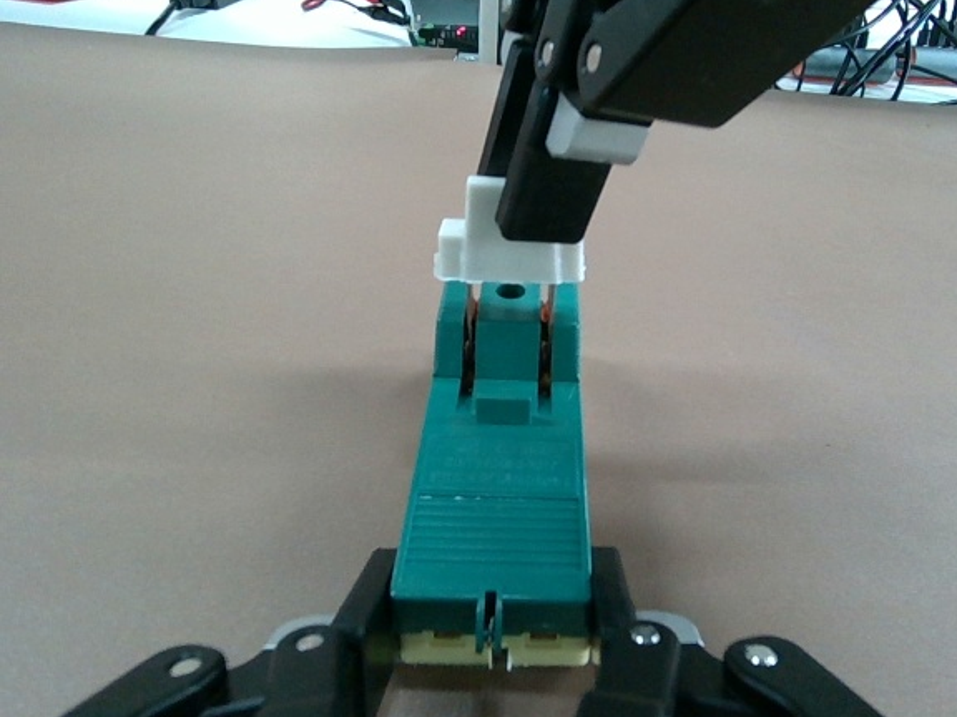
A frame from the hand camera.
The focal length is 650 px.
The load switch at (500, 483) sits 0.03 m from the gripper's fingertips.
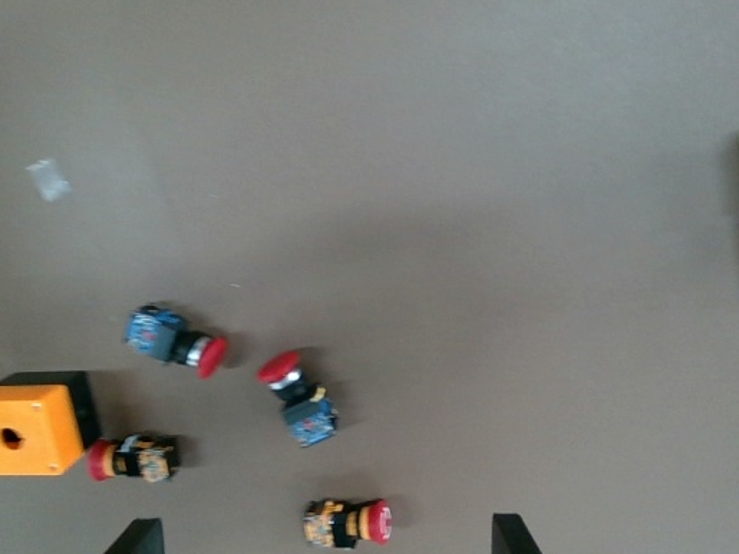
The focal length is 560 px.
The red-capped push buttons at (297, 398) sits 0.31 m from the gripper's fingertips.
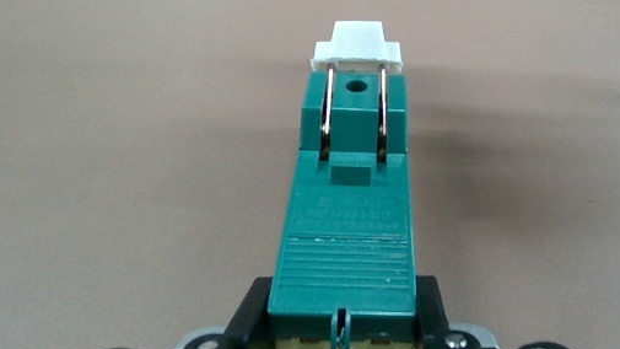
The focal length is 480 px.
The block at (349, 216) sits 0.03 m from the gripper's fingertips.
